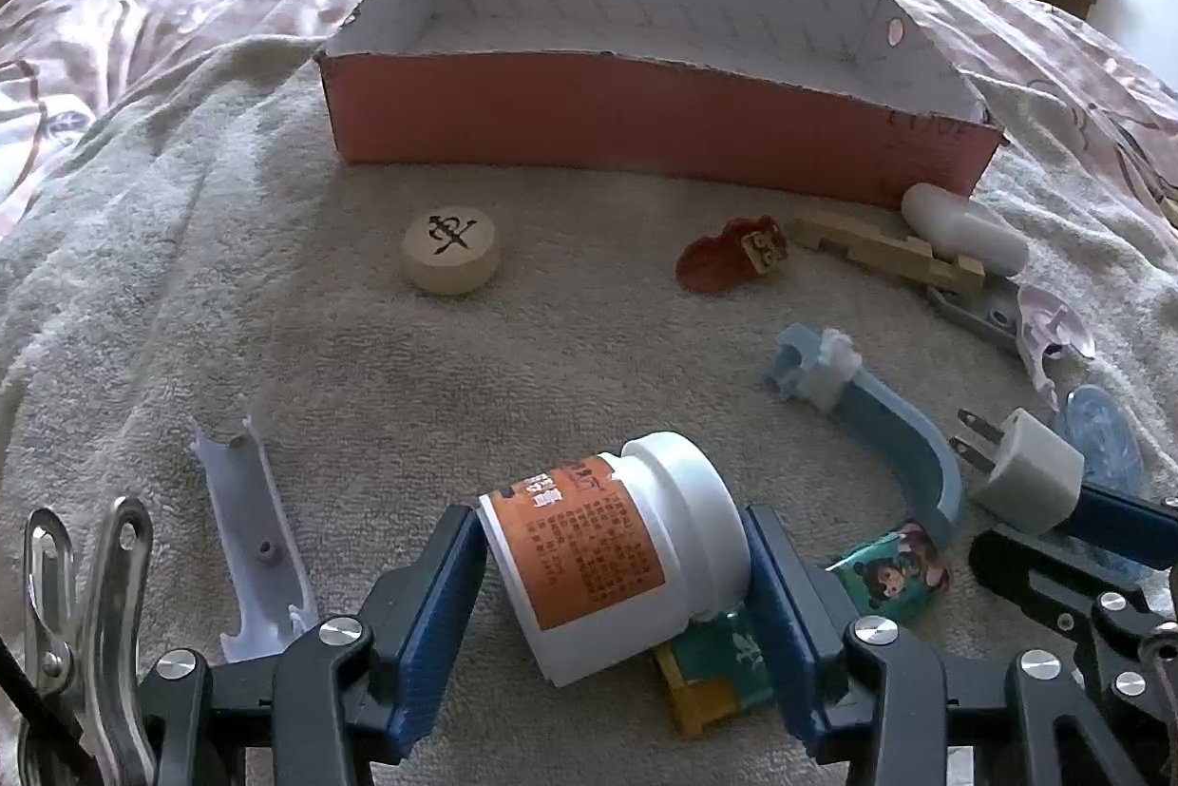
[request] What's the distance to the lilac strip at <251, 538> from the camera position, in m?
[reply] Approximately 0.118 m.
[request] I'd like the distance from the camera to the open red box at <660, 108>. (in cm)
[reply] Approximately 18.8 cm.
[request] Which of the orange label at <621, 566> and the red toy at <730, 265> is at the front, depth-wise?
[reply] The orange label.
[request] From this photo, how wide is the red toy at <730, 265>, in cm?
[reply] Approximately 1.9 cm.
